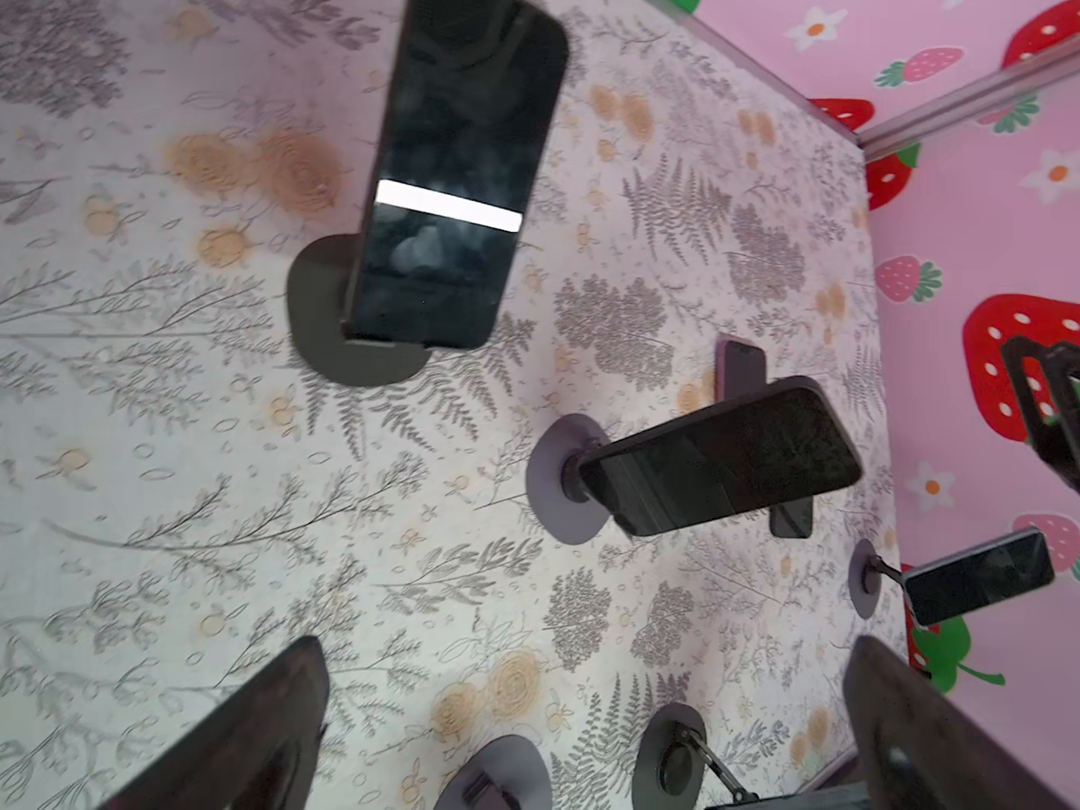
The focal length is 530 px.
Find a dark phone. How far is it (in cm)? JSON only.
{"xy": [1001, 569], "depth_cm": 53.7}
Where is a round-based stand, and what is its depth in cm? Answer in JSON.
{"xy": [567, 510], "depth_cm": 36.5}
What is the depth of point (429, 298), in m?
0.241
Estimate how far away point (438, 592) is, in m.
0.304
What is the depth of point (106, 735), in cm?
21.5
